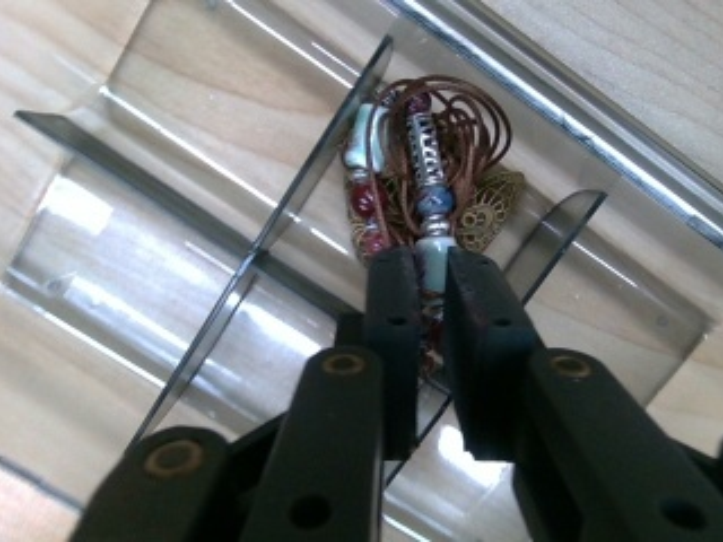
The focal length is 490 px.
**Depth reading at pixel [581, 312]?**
Approx. 13.9 cm

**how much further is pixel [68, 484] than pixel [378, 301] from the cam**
Approx. 7.6 cm

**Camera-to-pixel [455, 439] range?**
Approx. 15.0 cm

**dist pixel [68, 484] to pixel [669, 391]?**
Approx. 18.9 cm

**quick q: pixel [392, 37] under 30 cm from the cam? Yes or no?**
Yes

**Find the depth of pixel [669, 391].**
Approx. 14.2 cm

